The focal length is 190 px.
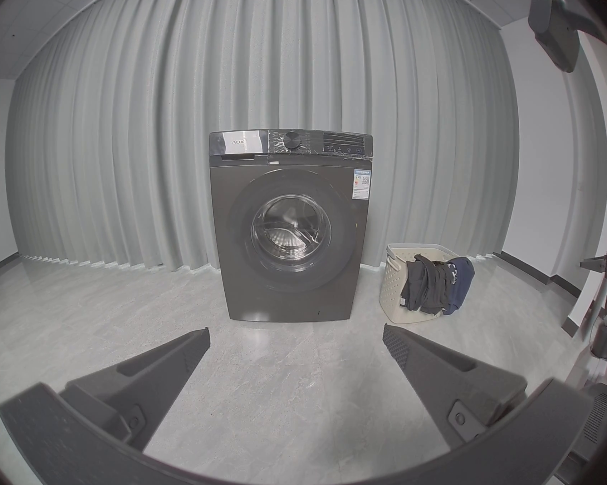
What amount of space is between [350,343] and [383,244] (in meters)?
0.812

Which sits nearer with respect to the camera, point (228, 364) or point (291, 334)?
point (228, 364)

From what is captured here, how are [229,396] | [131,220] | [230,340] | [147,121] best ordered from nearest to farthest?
[229,396], [230,340], [147,121], [131,220]

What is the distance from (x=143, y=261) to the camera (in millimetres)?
1204

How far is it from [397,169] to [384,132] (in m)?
0.275

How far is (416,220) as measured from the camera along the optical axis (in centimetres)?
133.4

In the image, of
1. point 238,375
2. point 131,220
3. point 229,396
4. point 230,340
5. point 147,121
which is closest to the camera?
point 229,396

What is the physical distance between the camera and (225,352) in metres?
0.663

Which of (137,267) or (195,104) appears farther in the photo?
(137,267)

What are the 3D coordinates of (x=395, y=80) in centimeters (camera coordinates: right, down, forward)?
(62.5, -106.5, 90.9)

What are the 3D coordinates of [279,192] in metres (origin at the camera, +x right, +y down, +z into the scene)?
(-0.082, -0.170, 0.612)

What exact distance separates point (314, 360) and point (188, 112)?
1.542 meters

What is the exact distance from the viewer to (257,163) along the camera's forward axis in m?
0.586

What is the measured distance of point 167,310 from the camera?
0.838 metres

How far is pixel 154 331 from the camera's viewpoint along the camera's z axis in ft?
2.243

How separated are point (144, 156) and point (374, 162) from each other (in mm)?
1607

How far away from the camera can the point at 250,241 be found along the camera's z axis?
669 mm

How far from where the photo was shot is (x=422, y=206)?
1.280 meters

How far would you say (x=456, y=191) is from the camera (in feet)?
4.280

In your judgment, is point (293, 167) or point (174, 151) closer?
point (293, 167)

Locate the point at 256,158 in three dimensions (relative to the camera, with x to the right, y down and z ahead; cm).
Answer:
(-15.6, -28.3, 58.0)

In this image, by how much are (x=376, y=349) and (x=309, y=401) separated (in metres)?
0.360

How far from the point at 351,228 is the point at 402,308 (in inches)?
19.58
